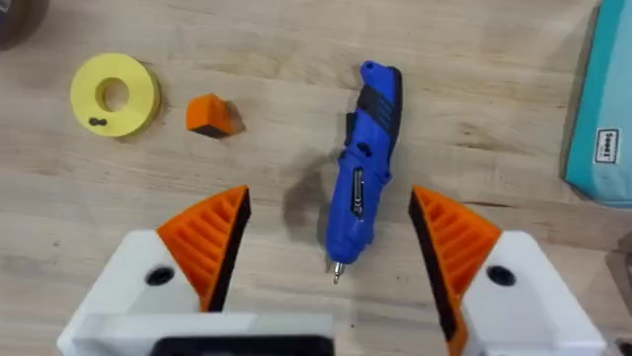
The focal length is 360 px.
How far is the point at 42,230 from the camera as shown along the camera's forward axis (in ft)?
1.31

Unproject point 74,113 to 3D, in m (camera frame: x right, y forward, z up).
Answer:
(-0.271, 0.398, 0.066)

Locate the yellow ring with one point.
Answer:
(115, 94)

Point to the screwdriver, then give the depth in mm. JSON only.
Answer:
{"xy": [365, 163], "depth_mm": 355}

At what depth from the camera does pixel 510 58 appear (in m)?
0.40

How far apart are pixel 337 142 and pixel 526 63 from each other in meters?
0.23

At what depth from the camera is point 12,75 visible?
1.308 ft

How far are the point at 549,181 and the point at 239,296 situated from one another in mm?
364

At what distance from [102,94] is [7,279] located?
231 mm

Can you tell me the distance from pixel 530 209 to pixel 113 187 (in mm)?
461

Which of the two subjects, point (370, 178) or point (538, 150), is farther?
point (538, 150)

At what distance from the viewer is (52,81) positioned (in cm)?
39.9

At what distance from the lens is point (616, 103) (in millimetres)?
350

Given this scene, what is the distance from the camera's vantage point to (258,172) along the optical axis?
0.40m

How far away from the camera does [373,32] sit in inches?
15.63

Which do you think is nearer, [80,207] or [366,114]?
[366,114]

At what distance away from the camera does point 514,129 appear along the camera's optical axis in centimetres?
39.7

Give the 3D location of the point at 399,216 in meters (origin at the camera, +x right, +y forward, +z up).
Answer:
(0.087, 0.397, -0.048)
